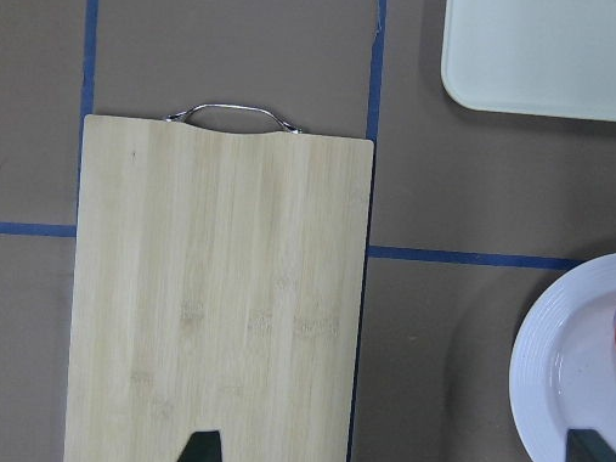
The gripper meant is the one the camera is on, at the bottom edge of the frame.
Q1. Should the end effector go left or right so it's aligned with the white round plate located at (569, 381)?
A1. It's right for the white round plate located at (569, 381).

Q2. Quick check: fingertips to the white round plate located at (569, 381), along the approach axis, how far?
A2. About 32.5 cm, forward only.

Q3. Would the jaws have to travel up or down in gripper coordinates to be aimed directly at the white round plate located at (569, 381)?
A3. In gripper coordinates, the vertical direction toward the white round plate located at (569, 381) is down.

